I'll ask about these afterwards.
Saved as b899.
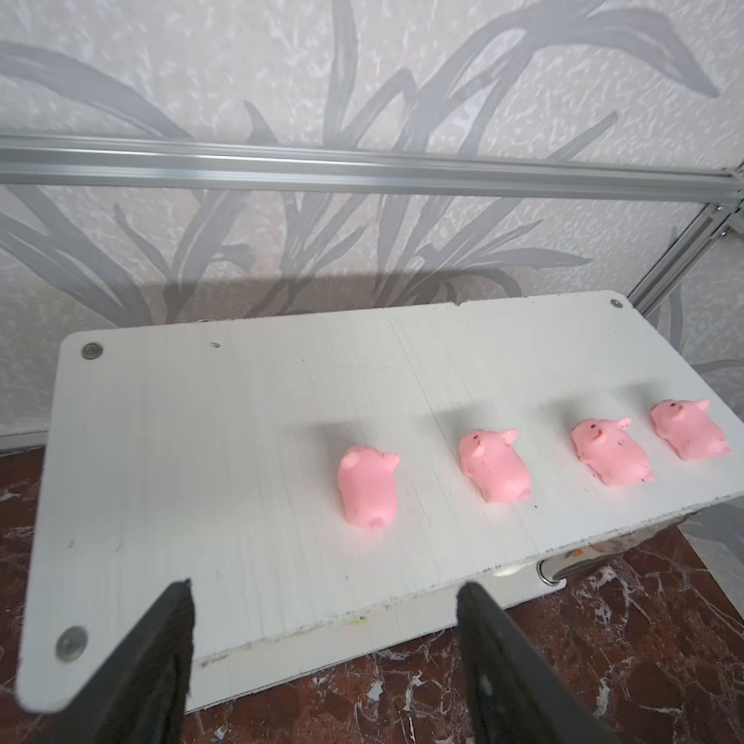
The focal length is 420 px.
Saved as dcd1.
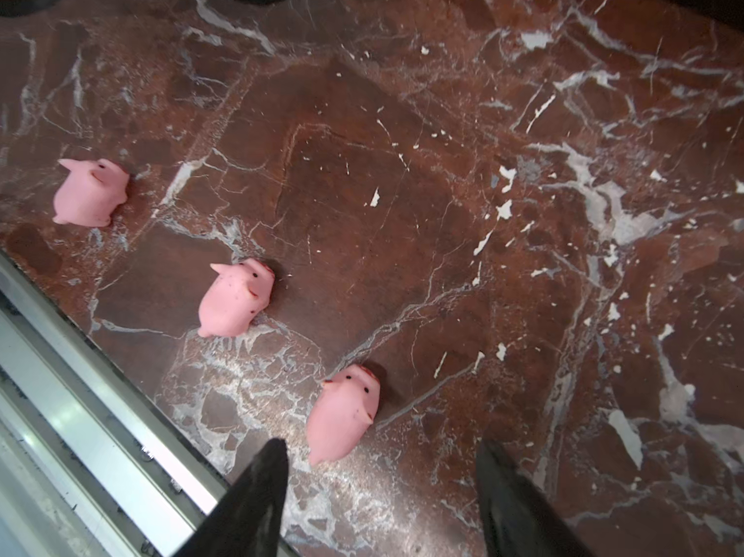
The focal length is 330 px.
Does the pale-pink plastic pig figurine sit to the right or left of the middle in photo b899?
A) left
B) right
B
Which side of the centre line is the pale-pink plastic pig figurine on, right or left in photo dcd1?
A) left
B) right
A
